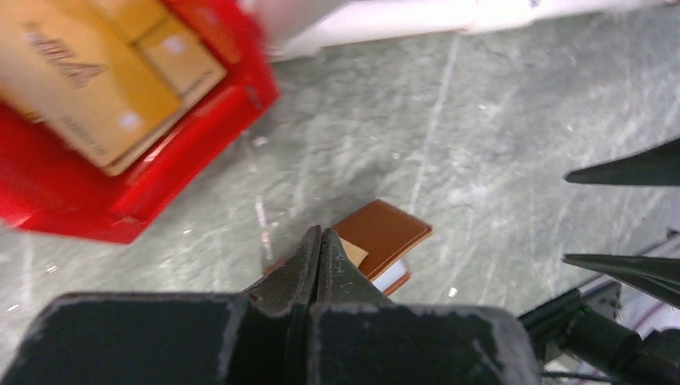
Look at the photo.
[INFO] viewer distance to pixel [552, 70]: 339mm
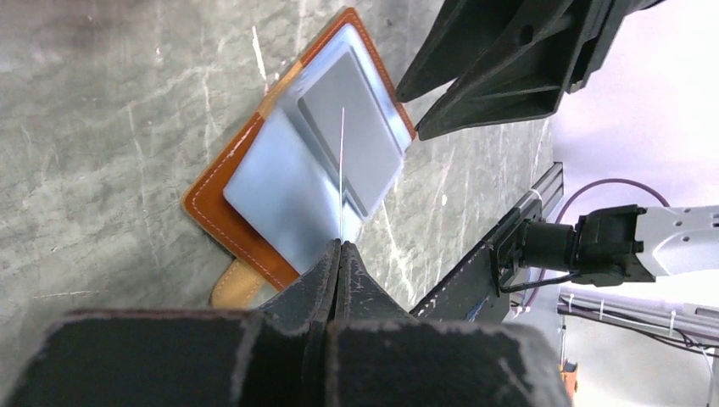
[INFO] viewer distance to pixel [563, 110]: 678mm
